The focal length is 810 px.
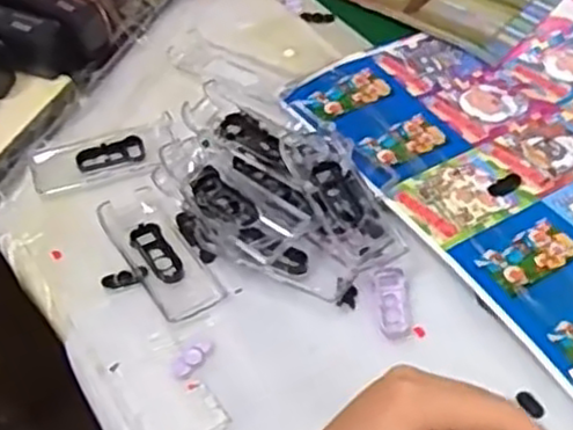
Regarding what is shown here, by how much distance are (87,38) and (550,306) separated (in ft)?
1.370

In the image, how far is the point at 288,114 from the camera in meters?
0.618

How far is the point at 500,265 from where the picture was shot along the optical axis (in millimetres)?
524

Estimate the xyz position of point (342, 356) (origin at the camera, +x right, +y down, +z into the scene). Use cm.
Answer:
(3.4, 8.7, 49.8)

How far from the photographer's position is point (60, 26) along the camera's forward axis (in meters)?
0.645

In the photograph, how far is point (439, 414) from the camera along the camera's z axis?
32.6 cm

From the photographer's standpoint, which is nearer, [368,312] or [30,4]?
[368,312]

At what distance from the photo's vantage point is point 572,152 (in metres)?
0.605

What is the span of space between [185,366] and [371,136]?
0.737 ft

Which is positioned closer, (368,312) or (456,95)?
(368,312)

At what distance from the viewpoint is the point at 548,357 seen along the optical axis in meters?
0.482

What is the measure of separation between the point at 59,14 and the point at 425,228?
336 millimetres

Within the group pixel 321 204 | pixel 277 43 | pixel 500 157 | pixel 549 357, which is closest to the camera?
pixel 549 357

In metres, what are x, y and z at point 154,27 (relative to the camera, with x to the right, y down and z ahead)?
(-0.115, -0.163, 0.707)

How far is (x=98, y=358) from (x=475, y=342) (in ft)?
0.764

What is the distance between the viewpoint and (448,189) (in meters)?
0.570

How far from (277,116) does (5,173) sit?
206mm

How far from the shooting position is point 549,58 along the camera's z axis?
0.685 meters

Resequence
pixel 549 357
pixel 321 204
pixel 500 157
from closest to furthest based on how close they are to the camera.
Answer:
pixel 549 357
pixel 321 204
pixel 500 157

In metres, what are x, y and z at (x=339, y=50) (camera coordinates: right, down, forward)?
(0.045, -0.140, 0.690)

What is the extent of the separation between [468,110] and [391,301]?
199mm

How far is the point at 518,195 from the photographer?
57.1 cm
